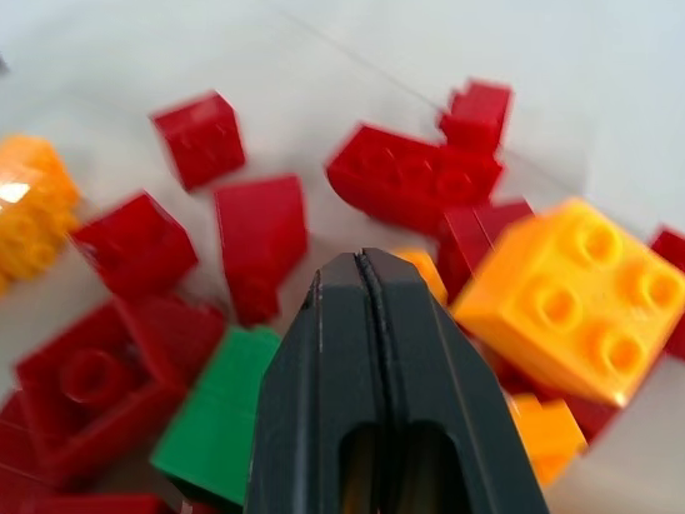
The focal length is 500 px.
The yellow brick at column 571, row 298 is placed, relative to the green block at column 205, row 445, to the right in this shot.
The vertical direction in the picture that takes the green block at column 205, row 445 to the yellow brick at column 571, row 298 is up.
